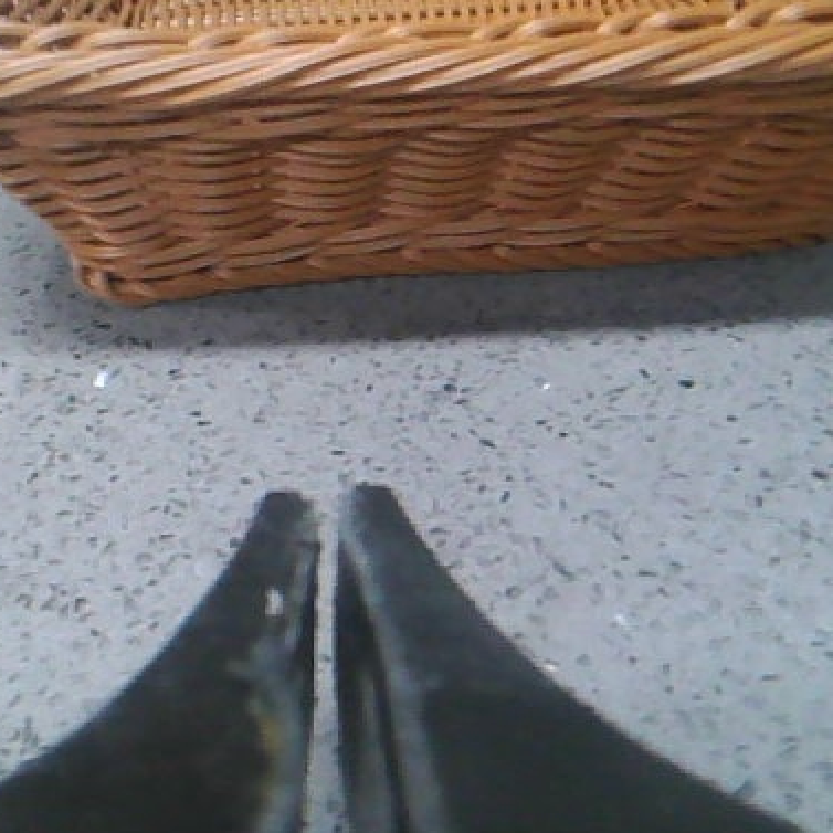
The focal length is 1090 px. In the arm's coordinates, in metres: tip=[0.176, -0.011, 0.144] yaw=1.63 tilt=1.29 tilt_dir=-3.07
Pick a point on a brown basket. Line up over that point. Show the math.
Brown basket: at (255, 54)
Where the gripper would land: (315, 822)
Gap right in the picture: about -0.011 m
Gap up in the picture: about 0.091 m
Picture right, in the arm's axes = (cos(yaw), sin(yaw)) = (cos(1.63), sin(1.63)) = (-0.059, 0.998)
Picture up, in the arm's axes = (-sin(yaw), cos(yaw)) = (-0.998, -0.059)
Move = gap right * picture right + gap up * picture up = -0.011 * (-0.059, 0.998) + 0.091 * (-0.998, -0.059) = (-0.090, -0.016) m
Target = tip + move = (0.176, -0.011) + (-0.090, -0.016) = (0.086, -0.027) m
Length of the move = sqrt((-0.090)^2 + (-0.016)^2) = 0.091 m
Lined up already (within 0.02 m)? 0.091 >= 0.02, so no
